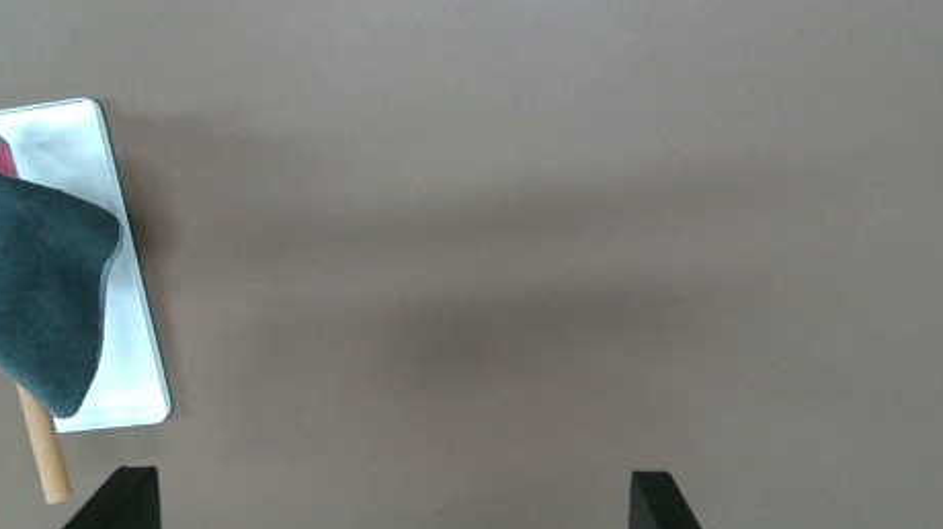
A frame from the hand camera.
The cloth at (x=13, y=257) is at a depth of 16.9 in.
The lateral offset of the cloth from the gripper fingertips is 8.9 in left.
